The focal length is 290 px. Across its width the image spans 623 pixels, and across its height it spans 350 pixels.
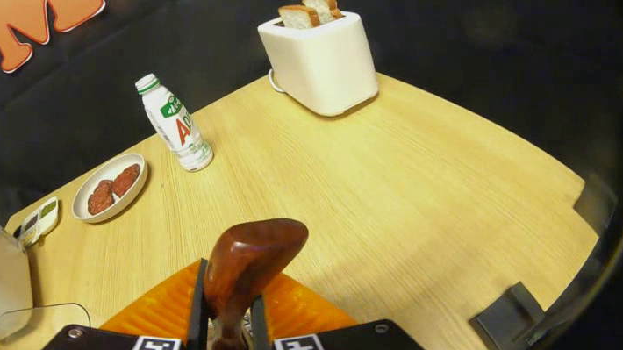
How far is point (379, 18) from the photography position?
75.9cm

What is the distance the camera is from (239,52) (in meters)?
0.652

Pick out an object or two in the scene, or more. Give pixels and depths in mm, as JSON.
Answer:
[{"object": "wooden spoon", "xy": [241, 273], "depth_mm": 90}, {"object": "table", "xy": [406, 186], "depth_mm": 310}, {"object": "bottle", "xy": [176, 125], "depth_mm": 384}, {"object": "toaster", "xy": [319, 60], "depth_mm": 357}, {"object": "plate", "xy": [110, 186], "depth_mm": 475}]

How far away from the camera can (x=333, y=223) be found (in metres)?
0.304

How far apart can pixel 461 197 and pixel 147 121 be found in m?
0.737

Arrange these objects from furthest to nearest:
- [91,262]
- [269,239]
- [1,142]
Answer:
[1,142], [91,262], [269,239]

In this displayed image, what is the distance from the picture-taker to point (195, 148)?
42.4cm

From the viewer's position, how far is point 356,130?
0.406m

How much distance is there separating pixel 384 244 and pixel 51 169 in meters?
0.911

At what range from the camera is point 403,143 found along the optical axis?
359 millimetres

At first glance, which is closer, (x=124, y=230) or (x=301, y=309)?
(x=301, y=309)

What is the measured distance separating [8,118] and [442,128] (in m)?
1.018

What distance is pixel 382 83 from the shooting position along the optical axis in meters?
0.471

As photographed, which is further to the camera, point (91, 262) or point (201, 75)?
point (201, 75)

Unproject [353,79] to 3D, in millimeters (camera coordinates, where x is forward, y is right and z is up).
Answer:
(390, 68, 154)

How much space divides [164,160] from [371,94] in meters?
0.419

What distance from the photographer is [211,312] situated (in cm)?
10.5

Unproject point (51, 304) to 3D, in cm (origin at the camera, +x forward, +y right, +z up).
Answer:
(26.3, -38.4, -27.3)
